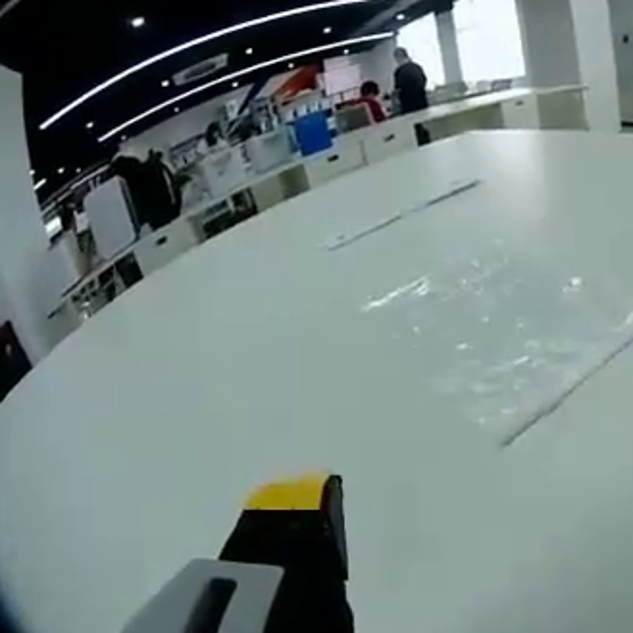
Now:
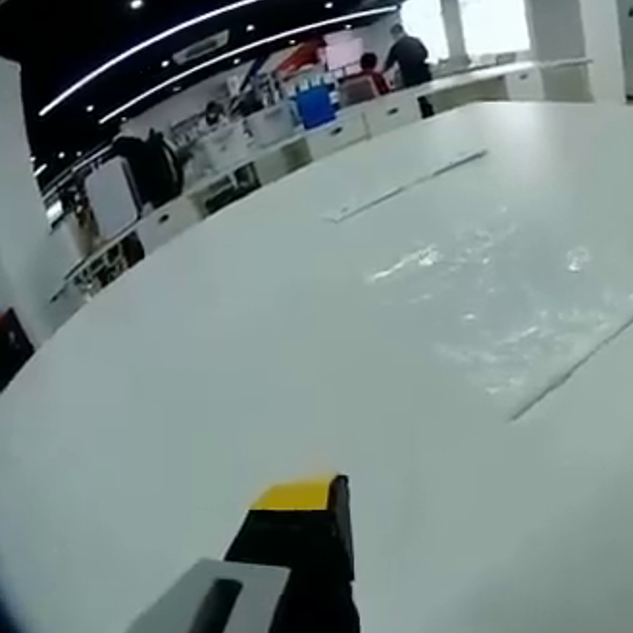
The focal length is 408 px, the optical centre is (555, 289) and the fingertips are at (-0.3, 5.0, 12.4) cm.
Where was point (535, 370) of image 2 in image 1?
[526, 399]
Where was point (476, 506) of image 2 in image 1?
[468, 528]
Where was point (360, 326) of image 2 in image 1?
[355, 353]
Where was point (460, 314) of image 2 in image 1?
[454, 343]
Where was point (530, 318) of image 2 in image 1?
[522, 348]
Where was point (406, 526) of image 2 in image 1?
[400, 544]
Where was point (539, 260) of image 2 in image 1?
[532, 290]
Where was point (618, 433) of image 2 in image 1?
[606, 461]
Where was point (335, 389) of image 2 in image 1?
[330, 412]
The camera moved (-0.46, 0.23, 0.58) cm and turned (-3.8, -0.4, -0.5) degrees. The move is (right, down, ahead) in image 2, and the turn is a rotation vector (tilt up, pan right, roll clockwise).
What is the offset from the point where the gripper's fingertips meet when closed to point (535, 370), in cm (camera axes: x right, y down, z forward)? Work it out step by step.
Match in image 1: (526, 399)
Lens distortion: small
Corrected for the turn = (526, 399) rotated by (3.8, 0.4, 0.5) degrees = (528, 370)
Shift in x = 528 − 535 = -7 px, too small to triangulate
Depth by eye ≈ 25.2 cm
Right of the camera = (x − centre x) × depth / focal length = (535 − 555) × 25.2 / 408 = -1.2 cm
Down from the camera = (y − centre y) × depth / focal length = (370 − 289) × 25.2 / 408 = 5.0 cm
Offset = (right, down, depth) − fingertips = (-1.2, 5.0, 25.2) − (-0.3, 5.0, 12.4) = (-0.9, 0.0, 12.8) cm
Between the fingers? no
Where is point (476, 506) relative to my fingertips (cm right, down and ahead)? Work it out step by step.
Match in image 1: (468, 528)
Lens distortion: too large to triangulate
Depth by eye ≈ 17.7 cm
Right of the camera ≈ -3.9 cm
Down from the camera ≈ 10.7 cm
Offset = (right, down, depth) − fingertips = (-3.9, 10.7, 17.7) − (-0.3, 5.0, 12.4) = (-3.6, 5.7, 5.3) cm
Between the fingers? no
